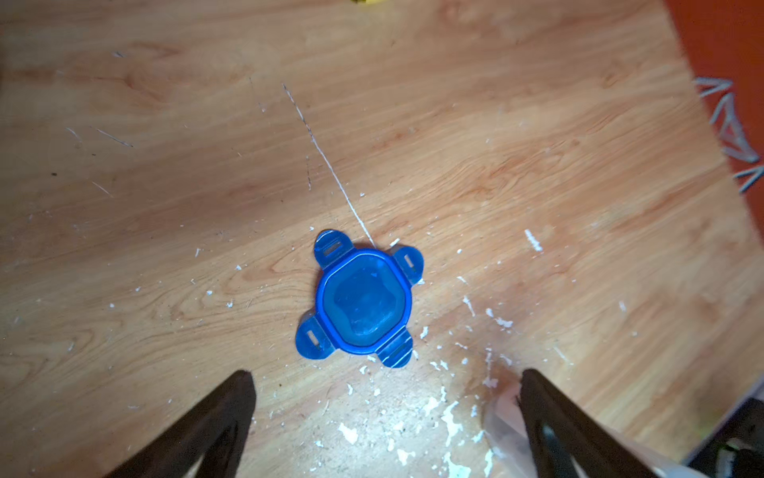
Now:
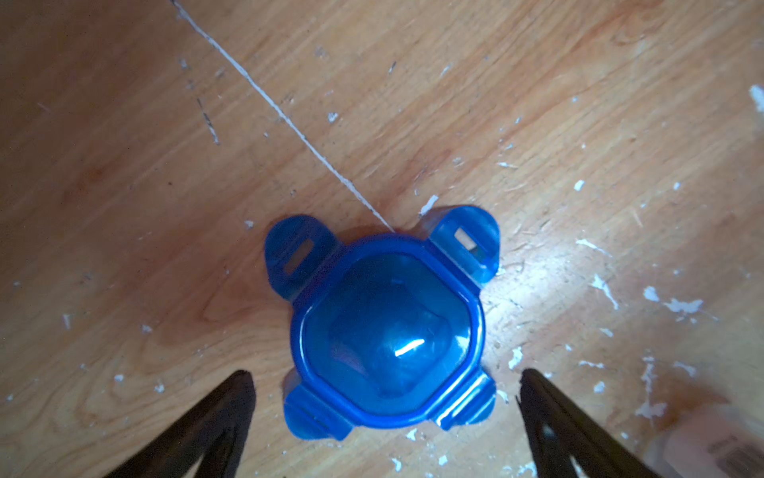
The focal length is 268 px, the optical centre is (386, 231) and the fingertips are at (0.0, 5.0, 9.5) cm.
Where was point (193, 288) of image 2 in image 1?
[272, 252]
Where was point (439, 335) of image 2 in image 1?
[389, 306]
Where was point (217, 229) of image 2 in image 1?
[295, 227]
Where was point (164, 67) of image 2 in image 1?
[299, 156]
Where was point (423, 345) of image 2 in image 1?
[381, 308]
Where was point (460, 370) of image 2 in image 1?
[396, 326]
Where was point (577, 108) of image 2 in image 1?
[460, 219]
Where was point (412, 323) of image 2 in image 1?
[378, 295]
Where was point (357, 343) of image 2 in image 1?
[349, 298]
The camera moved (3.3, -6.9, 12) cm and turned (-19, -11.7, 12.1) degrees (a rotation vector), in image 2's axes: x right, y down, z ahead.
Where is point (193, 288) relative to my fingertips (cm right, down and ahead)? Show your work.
Match in image 1: (272, 252)
Lens distortion: small
With the camera's turn undone = (272, 252) rotated by (19, 11.7, -12.1) degrees = (328, 181)
Disparity in x = 328 - 193 = 135 px
Pixels from centre = 328 - 386 = -58 px
Depth = (focal length · move right - pixels from centre · move ahead) / disparity = (268 · 3.3 - (-58) · 12) / 135 = (884.4 - (-696)) / 135 = 1580.4 / 135 = 11.7 cm
Right of the camera ≈ -8.5 cm
Down from the camera ≈ 2.3 cm
From the fingertips = (right, down, depth) - fingertips = (-8.5, 2.3, 11.7) - (0.0, 5.0, 9.5) = (-8.5, -2.7, 2.2) cm
Would the fingertips close on that exact spot? no
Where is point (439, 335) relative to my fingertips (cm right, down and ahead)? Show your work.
Match in image 1: (389, 306)
Lens distortion: small
With the camera's turn undone = (389, 306) rotated by (19, 11.7, -12.1) degrees = (450, 208)
Disparity in y = 208 - 335 = -127 px
Pixels from centre = 208 - 231 = -23 px
Depth = (focal length · move down - pixels from centre · move ahead) / disparity = (268 · (-6.9) - (-23) · 12) / (-127) = (-1849.2 - (-276)) / (-127) = -1573.2 / (-127) = 12.4 cm
Right of the camera ≈ 2.5 cm
Down from the camera ≈ 4.5 cm
From the fingertips = (right, down, depth) - fingertips = (2.5, 4.5, 12.4) - (0.0, 5.0, 9.5) = (2.5, -0.5, 2.9) cm
Would the fingertips close on that exact spot? no
